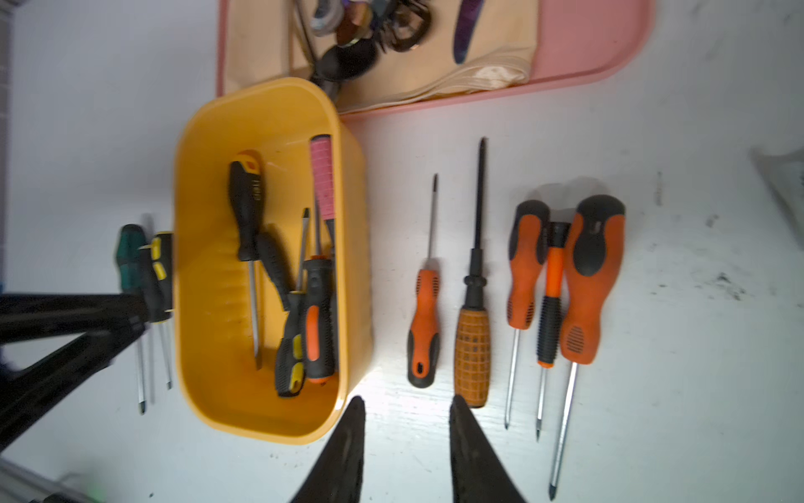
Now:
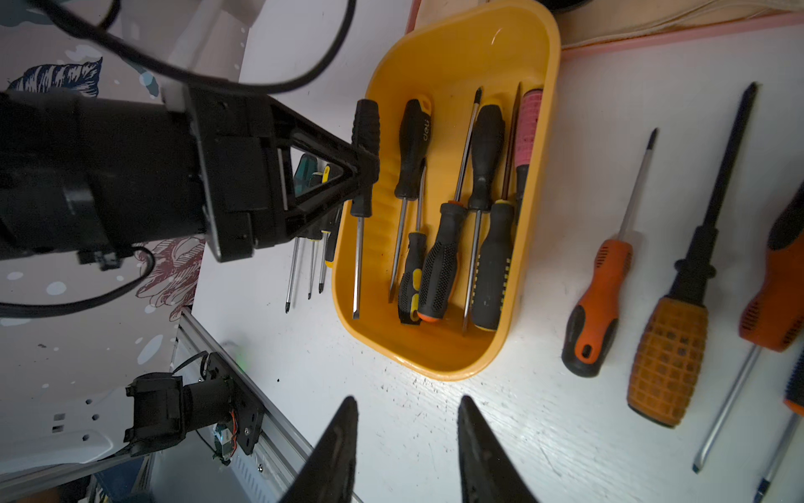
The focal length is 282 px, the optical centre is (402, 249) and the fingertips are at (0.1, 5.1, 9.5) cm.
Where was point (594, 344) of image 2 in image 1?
[424, 360]
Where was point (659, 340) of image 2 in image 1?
[462, 344]
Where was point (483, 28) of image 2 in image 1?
[278, 99]
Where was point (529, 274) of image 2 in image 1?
[375, 308]
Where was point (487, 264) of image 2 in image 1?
[333, 313]
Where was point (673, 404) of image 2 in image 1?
[478, 390]
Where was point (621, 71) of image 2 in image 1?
[405, 129]
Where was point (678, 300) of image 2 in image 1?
[467, 309]
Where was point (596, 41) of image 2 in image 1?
[378, 107]
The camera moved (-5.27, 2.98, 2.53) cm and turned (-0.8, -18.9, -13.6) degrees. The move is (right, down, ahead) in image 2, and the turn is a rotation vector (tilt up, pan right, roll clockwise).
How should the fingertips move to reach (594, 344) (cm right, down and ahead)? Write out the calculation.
In image 1: (424, 360)
Lens distortion: small
Corrected for the turn = (424, 360) rotated by (0.8, 18.9, 13.6) degrees = (493, 377)
Disparity in x = 493 - 594 = -101 px
Pixels from centre = 493 - 402 = 91 px
Depth = (focal length · move right - pixels from centre · move ahead) / disparity = (282 · (-5.27) - 91 · 2.53) / (-101) = (-1486.14 - 230.23) / (-101) = -1716.37 / (-101) = 17.0 cm
Right of the camera ≈ 11.6 cm
Down from the camera ≈ 5.4 cm
Offset = (right, down, depth) - fingertips = (11.6, 5.4, 17.0) - (0.1, 5.1, 9.5) = (11.5, 0.3, 7.5) cm
Would the fingertips close on that exact spot? no
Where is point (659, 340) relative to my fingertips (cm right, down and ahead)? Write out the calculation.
In image 1: (462, 344)
Lens distortion: small
Corrected for the turn = (462, 344) rotated by (0.8, 18.9, 13.6) degrees = (541, 376)
Disparity in x = 541 - 659 = -118 px
Pixels from centre = 541 - 402 = 139 px
Depth = (focal length · move right - pixels from centre · move ahead) / disparity = (282 · (-5.27) - 139 · 2.53) / (-118) = (-1486.14 - 351.67) / (-118) = -1837.81 / (-118) = 15.6 cm
Right of the camera ≈ 14.3 cm
Down from the camera ≈ 4.7 cm
Offset = (right, down, depth) - fingertips = (14.3, 4.7, 15.6) - (0.1, 5.1, 9.5) = (14.2, -0.4, 6.1) cm
Would the fingertips close on that exact spot? no
